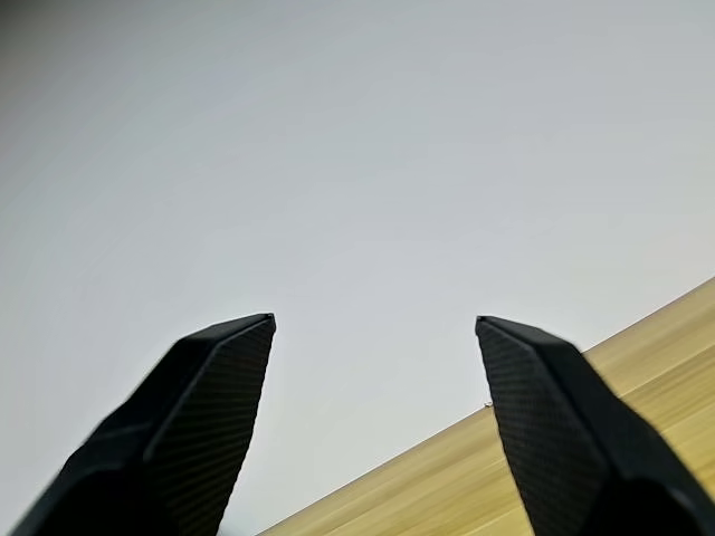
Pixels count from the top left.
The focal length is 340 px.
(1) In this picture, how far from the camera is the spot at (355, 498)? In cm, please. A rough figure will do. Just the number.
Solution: 70
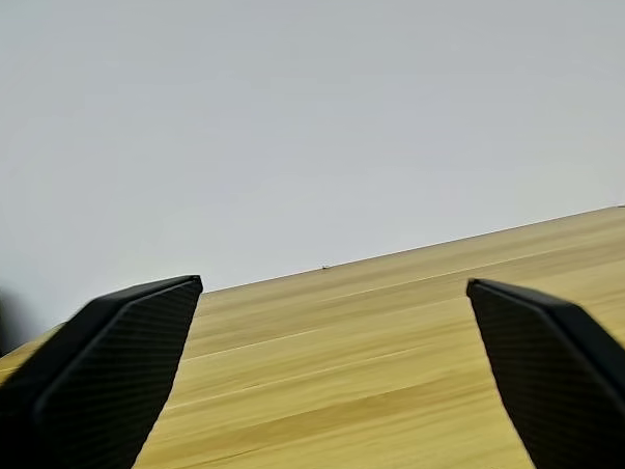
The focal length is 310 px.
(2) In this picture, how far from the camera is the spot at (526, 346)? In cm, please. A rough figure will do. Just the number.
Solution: 7
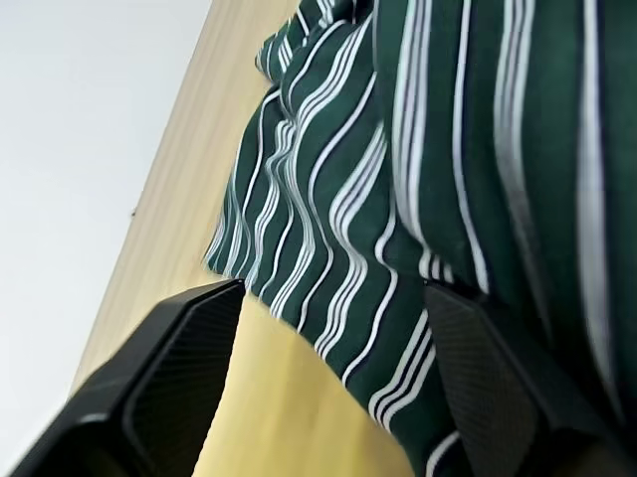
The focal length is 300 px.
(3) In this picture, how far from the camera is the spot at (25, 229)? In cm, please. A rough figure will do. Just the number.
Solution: 57
